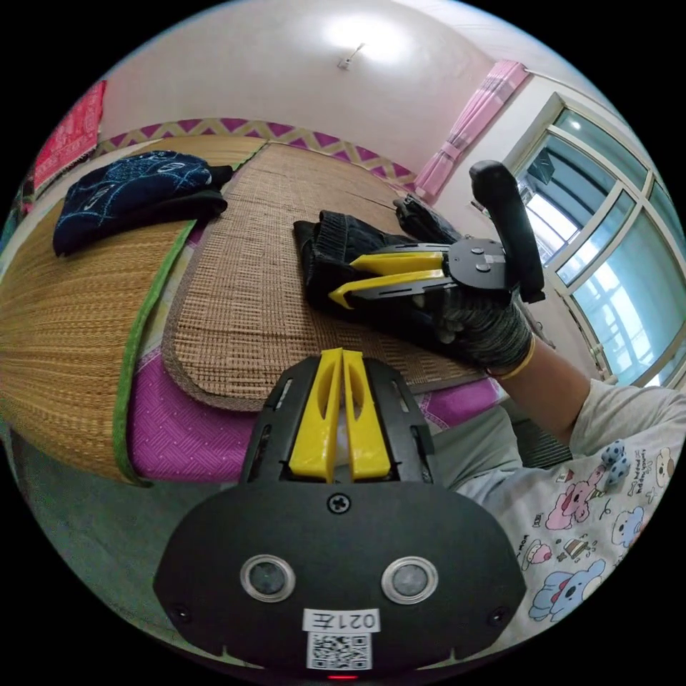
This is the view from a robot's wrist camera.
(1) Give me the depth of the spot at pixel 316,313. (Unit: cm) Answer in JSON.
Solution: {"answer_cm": 26.7}
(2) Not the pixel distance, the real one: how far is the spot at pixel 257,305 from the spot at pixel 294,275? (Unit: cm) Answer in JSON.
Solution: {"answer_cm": 8.5}
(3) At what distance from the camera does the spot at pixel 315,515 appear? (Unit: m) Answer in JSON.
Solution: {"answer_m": 0.043}
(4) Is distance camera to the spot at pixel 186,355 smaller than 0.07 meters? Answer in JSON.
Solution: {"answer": false}
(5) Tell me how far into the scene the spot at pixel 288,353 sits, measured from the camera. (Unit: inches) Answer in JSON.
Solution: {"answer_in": 8.6}
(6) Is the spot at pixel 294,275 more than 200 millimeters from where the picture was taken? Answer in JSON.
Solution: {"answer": true}
